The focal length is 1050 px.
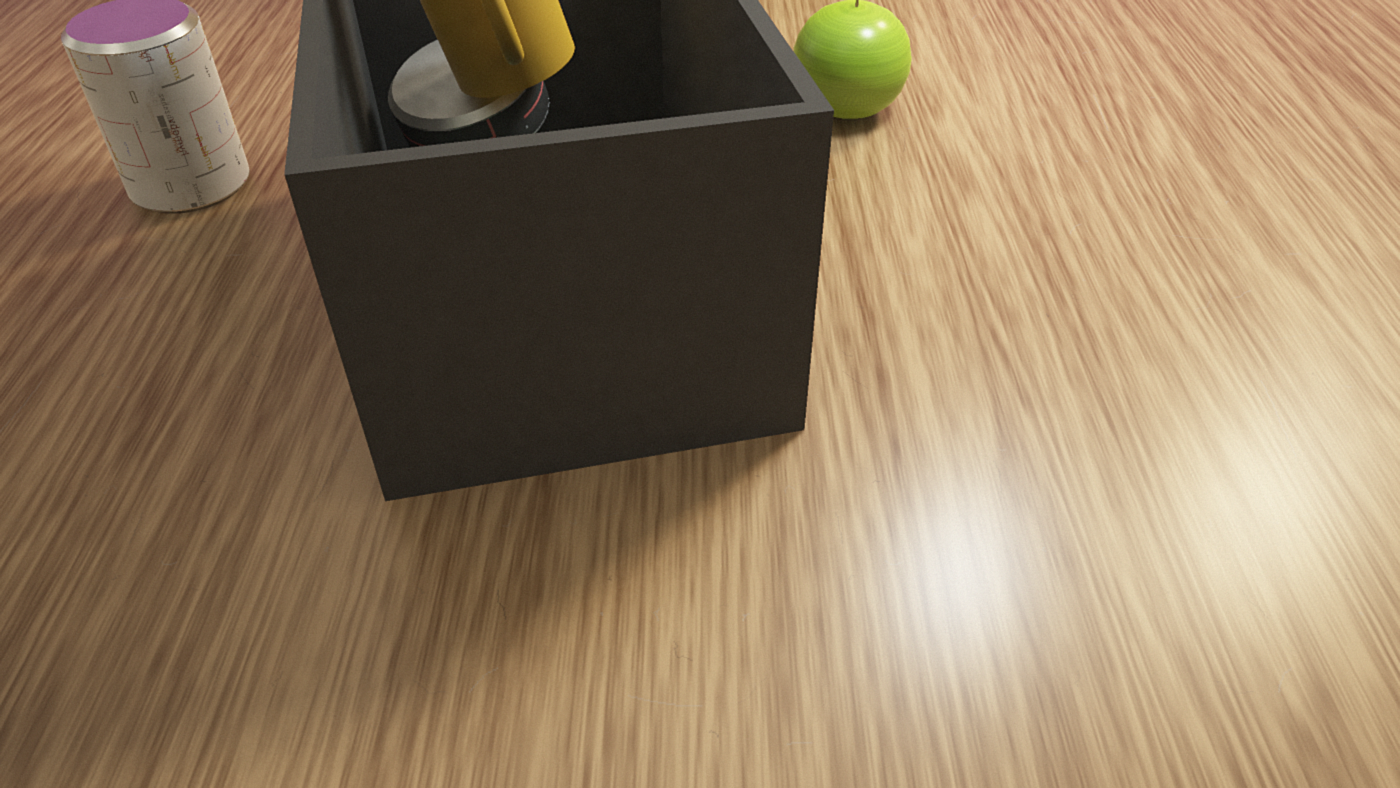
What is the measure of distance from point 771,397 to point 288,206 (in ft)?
1.175

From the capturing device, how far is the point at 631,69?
678 mm

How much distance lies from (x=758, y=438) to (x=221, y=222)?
374mm

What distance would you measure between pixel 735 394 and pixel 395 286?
0.531 feet

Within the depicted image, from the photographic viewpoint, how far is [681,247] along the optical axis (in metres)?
0.422

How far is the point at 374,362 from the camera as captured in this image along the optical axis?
42.5 cm

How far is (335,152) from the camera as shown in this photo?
1.426 ft

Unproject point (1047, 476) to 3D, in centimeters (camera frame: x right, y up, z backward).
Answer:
(16.2, -3.8, -48.9)

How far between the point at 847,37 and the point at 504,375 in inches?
14.81

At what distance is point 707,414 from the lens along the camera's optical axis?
489mm

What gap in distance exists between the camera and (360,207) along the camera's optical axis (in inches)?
14.88

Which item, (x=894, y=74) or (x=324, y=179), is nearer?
(x=324, y=179)

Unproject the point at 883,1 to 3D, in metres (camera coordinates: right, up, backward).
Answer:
(0.156, 0.334, -0.893)

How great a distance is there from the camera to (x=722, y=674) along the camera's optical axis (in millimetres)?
412

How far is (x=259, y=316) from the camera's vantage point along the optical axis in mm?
578

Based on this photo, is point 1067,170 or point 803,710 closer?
point 803,710
